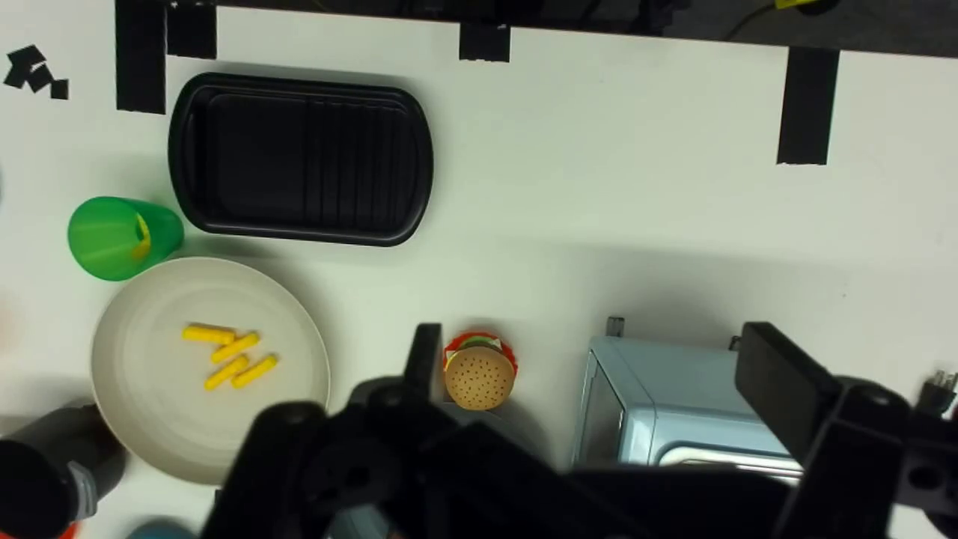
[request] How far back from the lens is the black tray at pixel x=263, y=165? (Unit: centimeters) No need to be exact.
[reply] 56 cm.
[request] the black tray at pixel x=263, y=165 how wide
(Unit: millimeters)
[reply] 156 mm.
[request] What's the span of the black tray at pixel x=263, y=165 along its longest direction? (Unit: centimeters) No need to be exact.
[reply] 26 cm.
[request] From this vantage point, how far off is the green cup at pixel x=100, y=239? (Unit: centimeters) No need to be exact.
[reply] 53 cm.
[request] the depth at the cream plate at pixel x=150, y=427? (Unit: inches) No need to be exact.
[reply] 23 in.
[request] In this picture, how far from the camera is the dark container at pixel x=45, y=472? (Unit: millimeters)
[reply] 513 mm.
